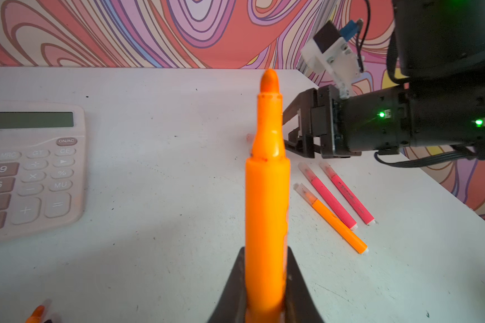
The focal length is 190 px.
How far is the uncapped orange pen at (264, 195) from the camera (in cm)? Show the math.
Actual size ~ 1.5 cm
Opposite edges: (245, 195), (289, 196)
Apparent size = sqrt((289 - 245)**2 + (196 - 195)**2) = 44 px
Depth = focal length * actual size / apparent size = 190 * 1.5 / 44 = 6.5 cm
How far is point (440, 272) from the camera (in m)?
0.307
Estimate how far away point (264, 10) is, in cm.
55.6
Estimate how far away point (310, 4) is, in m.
0.637
